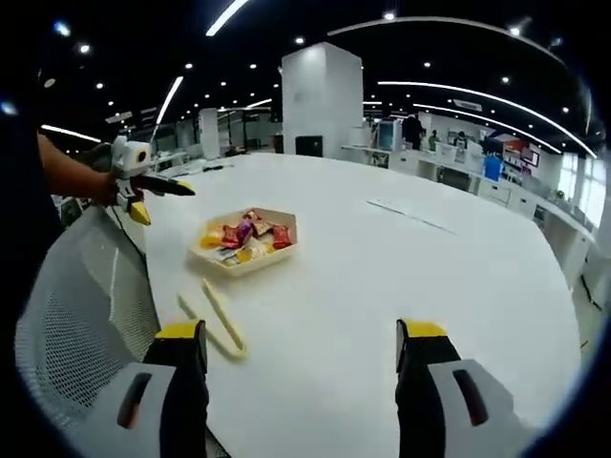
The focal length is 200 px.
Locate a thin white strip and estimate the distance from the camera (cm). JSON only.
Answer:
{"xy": [412, 216], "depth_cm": 49.2}

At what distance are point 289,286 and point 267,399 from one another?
0.162 m

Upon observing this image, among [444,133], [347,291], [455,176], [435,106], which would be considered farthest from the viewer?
[444,133]

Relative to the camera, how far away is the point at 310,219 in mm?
474

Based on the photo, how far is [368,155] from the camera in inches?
115.22

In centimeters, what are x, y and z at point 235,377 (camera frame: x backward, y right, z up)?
(-15.6, -6.7, -14.5)

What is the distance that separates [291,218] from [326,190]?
0.310 metres

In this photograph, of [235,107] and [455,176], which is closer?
[455,176]

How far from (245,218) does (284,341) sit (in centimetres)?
30.5

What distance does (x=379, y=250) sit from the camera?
1.160 feet

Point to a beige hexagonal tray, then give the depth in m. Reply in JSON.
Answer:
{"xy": [256, 266], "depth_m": 0.296}

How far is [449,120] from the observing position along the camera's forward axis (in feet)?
14.559

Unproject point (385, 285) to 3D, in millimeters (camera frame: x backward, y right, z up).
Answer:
(-272, 122, -78)

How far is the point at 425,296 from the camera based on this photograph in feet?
0.797

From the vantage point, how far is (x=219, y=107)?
498.5 cm

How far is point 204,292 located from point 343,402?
233mm

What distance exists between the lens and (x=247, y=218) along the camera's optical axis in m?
0.407

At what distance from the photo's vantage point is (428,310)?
219mm

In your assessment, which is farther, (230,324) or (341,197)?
(341,197)
